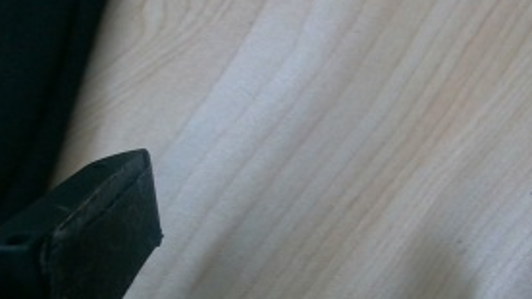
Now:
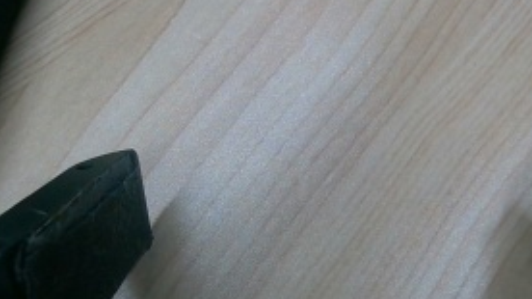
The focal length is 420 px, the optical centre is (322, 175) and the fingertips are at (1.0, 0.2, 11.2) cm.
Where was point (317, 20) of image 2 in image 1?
[351, 79]
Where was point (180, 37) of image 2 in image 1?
[232, 88]
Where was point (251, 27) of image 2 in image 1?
[294, 83]
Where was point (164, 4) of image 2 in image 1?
[218, 55]
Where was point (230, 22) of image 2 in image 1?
[276, 76]
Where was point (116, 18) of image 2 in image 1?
[175, 66]
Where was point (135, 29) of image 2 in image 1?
[193, 78]
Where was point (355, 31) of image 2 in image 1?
[384, 93]
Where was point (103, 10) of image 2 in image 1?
[163, 58]
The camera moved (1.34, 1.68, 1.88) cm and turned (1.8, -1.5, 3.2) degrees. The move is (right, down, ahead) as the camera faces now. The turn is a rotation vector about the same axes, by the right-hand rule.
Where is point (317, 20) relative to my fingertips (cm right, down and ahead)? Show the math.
In image 1: (351, 79)
Lens distortion: small
Corrected for the turn = (351, 79) rotated by (-1.8, 1.5, -3.2) degrees = (357, 91)
Shift in y = 91 - 20 = 71 px
Pixels from centre = 91 - 175 = -84 px
Depth = (focal length * move down - pixels from centre * move ahead) / shift = (420 * 1.68 - (-84) * 1.88) / 71 = (705.6 - (-157.92)) / 71 = 863.52 / 71 = 12.2 cm
Right of the camera = (x - centre x) * depth / focal length = (317 - 322) * 12.2 / 420 = -0.1 cm
Down from the camera = (y - centre y) * depth / focal length = (20 - 175) * 12.2 / 420 = -4.5 cm
Offset = (right, down, depth) - fingertips = (-0.1, -4.5, 12.2) - (1.0, 0.2, 11.2) = (-1.1, -4.7, 1.0) cm
Is that point where the fingertips would close? no
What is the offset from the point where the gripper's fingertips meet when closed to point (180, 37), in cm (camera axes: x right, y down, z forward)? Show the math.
In image 1: (232, 88)
Lens distortion: small
Corrected for the turn = (232, 88) rotated by (-1.8, 1.5, -3.2) degrees = (240, 107)
Shift in y = 107 - 37 = 70 px
Pixels from centre = 107 - 175 = -68 px
Depth = (focal length * move down - pixels from centre * move ahead) / shift = (420 * 1.68 - (-68) * 1.88) / 70 = (705.6 - (-127.84)) / 70 = 833.44 / 70 = 11.9 cm
Right of the camera = (x - centre x) * depth / focal length = (180 - 322) * 11.9 / 420 = -4.0 cm
Down from the camera = (y - centre y) * depth / focal length = (37 - 175) * 11.9 / 420 = -3.9 cm
Offset = (right, down, depth) - fingertips = (-4.0, -3.9, 11.9) - (1.0, 0.2, 11.2) = (-5.0, -4.1, 0.7) cm
Is that point where the fingertips would close? no
